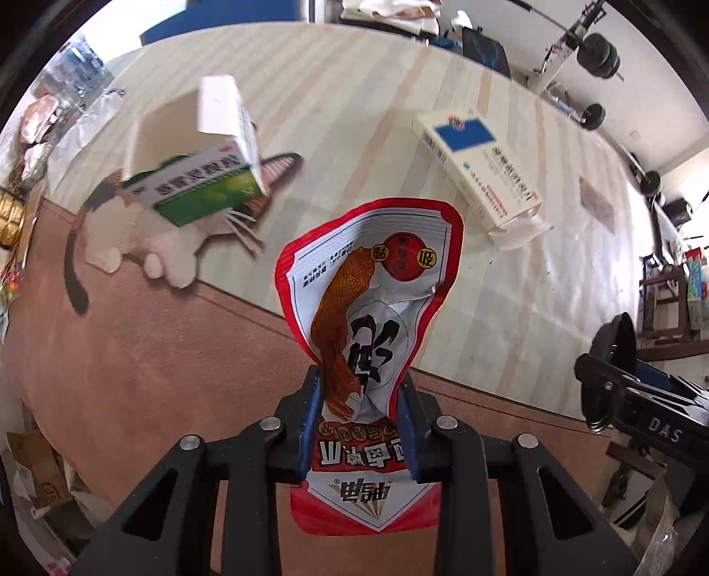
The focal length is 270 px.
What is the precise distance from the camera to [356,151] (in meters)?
0.239

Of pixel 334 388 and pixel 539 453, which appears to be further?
pixel 334 388

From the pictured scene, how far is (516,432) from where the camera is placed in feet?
0.686

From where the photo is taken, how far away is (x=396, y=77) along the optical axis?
25.9cm

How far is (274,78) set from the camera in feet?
0.827

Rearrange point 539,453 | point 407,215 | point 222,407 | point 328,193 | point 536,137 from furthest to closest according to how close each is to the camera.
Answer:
point 536,137
point 328,193
point 222,407
point 407,215
point 539,453

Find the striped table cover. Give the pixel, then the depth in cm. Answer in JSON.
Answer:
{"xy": [355, 133], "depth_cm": 24.2}

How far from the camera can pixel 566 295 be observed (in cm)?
23.1

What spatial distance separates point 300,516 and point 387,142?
30.7 cm

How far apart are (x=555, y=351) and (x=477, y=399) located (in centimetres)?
10.2

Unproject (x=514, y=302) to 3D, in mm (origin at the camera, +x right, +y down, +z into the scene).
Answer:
(147, 3, 226)

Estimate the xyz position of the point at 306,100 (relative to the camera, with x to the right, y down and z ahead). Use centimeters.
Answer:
(-5.8, -22.6, 24.7)

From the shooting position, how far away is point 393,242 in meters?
0.095

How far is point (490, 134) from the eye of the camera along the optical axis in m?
0.238

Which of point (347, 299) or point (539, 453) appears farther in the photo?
point (347, 299)

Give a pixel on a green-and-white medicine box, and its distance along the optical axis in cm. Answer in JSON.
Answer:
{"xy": [207, 177], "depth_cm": 17.8}

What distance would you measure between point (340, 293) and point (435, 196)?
0.600 feet

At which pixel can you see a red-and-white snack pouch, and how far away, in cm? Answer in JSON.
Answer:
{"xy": [370, 310], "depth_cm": 10.1}

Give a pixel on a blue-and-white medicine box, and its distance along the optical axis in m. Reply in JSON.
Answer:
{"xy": [478, 168], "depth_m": 0.231}

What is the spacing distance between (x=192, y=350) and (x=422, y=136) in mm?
304

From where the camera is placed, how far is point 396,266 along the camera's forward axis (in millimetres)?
97
